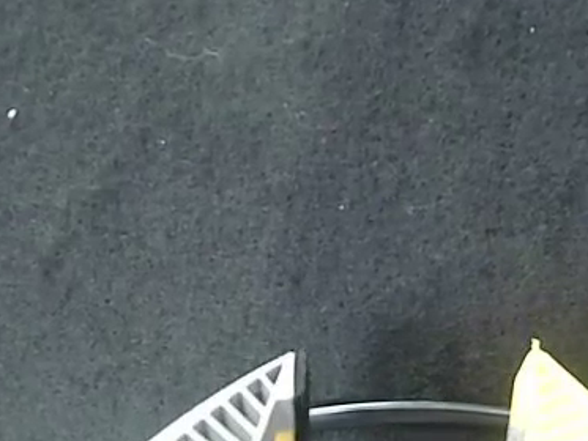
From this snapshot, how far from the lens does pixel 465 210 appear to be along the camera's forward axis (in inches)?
5.35

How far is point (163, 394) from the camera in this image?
15.1cm

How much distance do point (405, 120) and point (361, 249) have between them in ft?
0.09

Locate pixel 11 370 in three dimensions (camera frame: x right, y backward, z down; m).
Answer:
(-0.063, -0.163, 0.034)

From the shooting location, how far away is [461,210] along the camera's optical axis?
13.6 cm

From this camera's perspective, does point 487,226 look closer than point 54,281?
Yes

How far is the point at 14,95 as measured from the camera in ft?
0.56

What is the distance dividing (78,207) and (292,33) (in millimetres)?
60

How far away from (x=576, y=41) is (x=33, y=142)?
117 mm

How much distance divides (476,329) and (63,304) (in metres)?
0.09

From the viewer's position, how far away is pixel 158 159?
6.17 inches

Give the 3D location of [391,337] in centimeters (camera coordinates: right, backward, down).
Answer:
(1.9, -13.8, 2.3)

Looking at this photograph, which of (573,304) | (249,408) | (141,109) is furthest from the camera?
(141,109)

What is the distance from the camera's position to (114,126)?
0.16 m

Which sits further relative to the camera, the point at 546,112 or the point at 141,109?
the point at 141,109

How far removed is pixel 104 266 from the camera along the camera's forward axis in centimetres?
15.9

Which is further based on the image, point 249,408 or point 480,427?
point 480,427

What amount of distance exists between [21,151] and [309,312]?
0.08 metres

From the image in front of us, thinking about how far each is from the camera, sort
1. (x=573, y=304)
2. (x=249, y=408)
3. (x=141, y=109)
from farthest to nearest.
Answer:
1. (x=141, y=109)
2. (x=573, y=304)
3. (x=249, y=408)

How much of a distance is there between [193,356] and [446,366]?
0.173ft

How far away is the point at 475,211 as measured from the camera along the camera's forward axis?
0.443 ft

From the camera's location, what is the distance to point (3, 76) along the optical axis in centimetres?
17.1

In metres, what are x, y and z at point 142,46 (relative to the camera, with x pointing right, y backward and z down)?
(-0.033, -0.160, -0.037)
